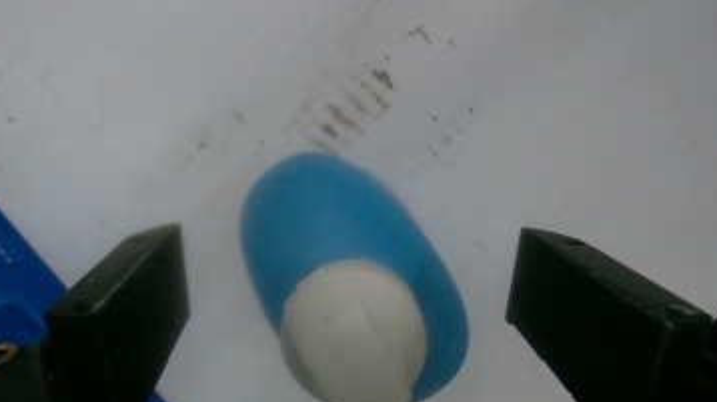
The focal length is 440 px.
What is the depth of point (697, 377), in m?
0.06
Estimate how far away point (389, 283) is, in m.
0.10
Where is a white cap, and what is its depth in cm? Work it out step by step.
Position in the image: (353, 327)
Edge pixels: (293, 292), (416, 378)
Apparent size = √((416 - 293)² + (378 - 292)²) = 150 px
Physical size ≈ 3.2 cm
Distance = focal length × physical size / apparent size = 440 × 3.2 / 150 = 9.4 cm
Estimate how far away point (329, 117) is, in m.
0.27
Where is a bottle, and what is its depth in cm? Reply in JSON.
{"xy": [353, 283], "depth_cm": 9.5}
